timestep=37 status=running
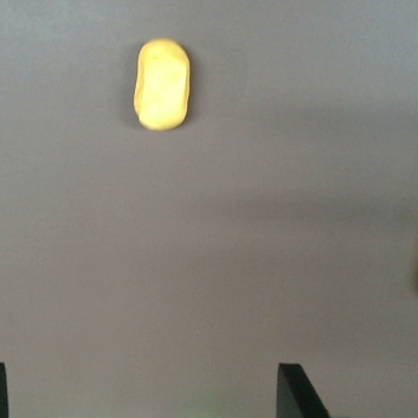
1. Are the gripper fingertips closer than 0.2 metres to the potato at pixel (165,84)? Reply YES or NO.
NO
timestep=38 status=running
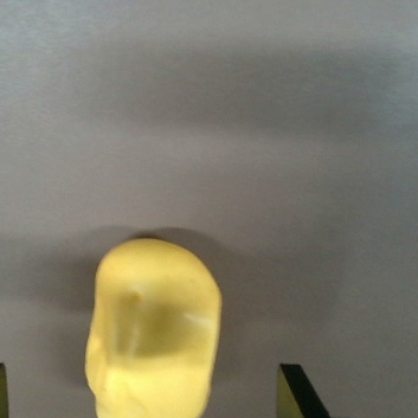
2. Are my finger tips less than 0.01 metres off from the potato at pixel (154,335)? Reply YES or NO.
NO
